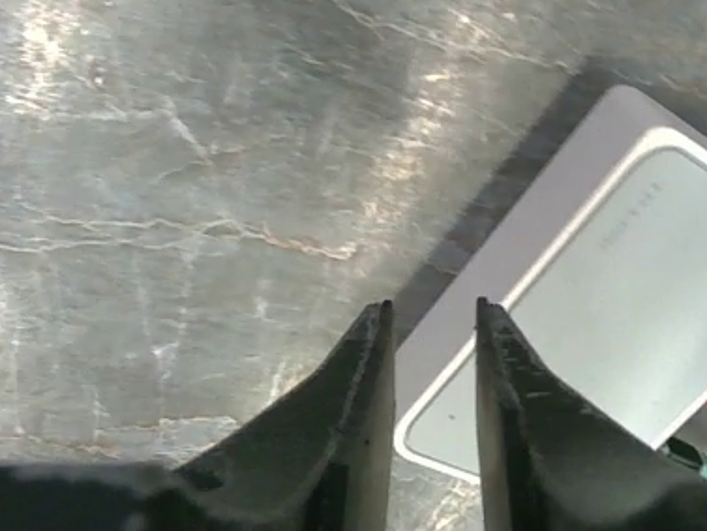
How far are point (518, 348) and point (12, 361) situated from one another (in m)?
0.134

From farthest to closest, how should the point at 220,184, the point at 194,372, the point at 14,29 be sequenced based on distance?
1. the point at 194,372
2. the point at 220,184
3. the point at 14,29

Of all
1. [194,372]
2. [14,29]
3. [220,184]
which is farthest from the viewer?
[194,372]

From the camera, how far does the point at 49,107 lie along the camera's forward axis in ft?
0.544

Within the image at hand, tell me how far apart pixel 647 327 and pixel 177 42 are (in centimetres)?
12.3

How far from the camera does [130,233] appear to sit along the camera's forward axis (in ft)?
0.605

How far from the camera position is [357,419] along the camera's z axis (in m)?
0.094

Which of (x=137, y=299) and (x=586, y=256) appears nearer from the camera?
(x=586, y=256)

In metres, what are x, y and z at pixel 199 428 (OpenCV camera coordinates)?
(-0.040, 0.043, 0.222)

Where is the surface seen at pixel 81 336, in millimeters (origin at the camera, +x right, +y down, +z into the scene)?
(-63, 16, 200)

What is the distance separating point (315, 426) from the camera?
0.300 ft

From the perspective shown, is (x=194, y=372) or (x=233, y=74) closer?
(x=233, y=74)

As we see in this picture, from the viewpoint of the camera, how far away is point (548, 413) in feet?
0.303

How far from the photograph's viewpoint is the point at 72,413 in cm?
21.4

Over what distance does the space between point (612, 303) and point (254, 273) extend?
0.084 meters

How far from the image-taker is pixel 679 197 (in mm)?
167

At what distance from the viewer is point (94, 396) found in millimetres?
211

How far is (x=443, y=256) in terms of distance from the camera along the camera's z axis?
19.7 cm

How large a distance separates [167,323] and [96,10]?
7.6 cm

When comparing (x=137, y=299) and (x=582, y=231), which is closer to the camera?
(x=582, y=231)

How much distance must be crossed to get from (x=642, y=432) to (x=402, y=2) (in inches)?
5.04

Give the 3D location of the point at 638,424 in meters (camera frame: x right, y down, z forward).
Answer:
(0.075, 0.042, 0.208)

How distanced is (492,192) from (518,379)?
91mm
